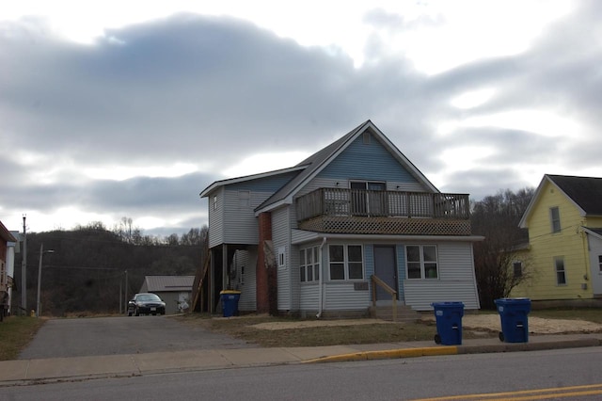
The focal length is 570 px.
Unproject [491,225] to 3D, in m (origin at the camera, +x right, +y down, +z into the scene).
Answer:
(11.83, 1.55, 35.59)

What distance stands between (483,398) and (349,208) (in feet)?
49.7

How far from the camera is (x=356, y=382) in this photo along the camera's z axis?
8.71 m

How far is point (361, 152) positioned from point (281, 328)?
35.2 ft

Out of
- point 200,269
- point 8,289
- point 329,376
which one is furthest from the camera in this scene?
point 8,289

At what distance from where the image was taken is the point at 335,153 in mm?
24578

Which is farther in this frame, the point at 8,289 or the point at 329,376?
the point at 8,289

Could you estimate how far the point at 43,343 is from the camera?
1520cm

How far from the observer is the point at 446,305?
13.5 meters

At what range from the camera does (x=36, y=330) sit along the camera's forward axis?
19391 millimetres

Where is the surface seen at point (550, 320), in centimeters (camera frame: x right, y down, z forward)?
(824, 396, 1891)

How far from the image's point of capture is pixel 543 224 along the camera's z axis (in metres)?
32.1

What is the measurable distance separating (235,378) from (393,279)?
45.9 feet

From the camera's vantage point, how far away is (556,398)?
23.2 feet

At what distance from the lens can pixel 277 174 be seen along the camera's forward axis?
88.0 ft

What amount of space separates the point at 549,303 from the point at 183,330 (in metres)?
20.5

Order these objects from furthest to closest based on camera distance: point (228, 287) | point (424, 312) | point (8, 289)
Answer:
point (8, 289) → point (228, 287) → point (424, 312)

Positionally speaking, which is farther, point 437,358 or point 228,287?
point 228,287

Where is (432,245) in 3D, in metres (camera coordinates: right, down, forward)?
(5.32, 1.81, 23.22)

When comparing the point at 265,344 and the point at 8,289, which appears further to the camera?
the point at 8,289

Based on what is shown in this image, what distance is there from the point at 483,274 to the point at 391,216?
777 cm

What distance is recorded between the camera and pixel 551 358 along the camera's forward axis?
11.3 m

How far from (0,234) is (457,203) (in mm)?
20445
